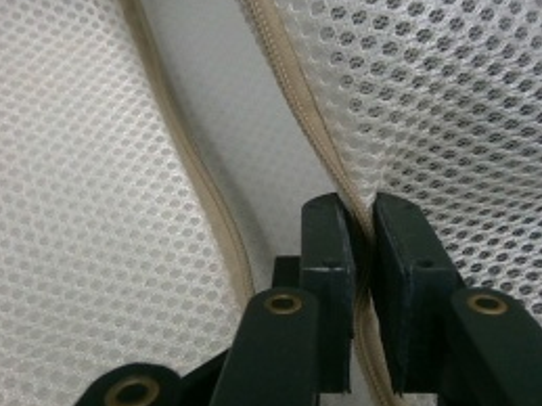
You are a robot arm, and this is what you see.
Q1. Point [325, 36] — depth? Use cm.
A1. 8.2

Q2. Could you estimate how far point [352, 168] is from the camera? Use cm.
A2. 9.4

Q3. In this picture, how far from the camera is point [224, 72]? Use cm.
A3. 15.9

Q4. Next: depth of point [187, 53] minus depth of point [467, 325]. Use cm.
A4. 10.5

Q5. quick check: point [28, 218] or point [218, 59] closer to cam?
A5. point [28, 218]

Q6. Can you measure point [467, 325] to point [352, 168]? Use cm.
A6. 4.4

